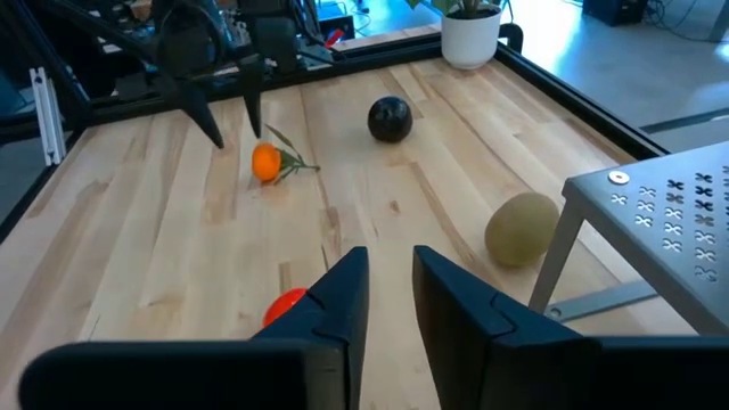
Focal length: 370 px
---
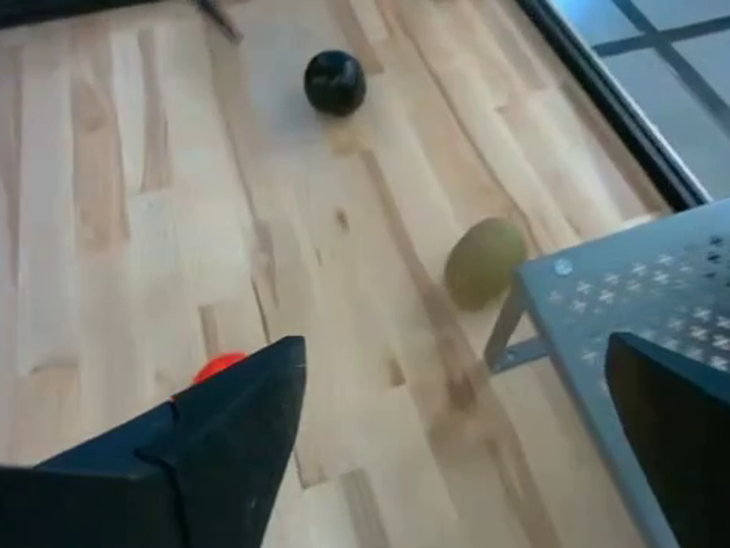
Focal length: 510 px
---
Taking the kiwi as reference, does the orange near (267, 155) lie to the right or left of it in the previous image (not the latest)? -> Left
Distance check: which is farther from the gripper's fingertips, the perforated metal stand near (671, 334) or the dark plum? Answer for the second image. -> The dark plum
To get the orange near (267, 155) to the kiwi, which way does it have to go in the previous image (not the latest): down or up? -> Down
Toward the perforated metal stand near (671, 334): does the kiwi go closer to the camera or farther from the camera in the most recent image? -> Closer
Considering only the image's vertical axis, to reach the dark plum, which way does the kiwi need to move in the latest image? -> Up
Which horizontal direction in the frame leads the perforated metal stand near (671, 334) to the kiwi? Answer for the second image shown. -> Left
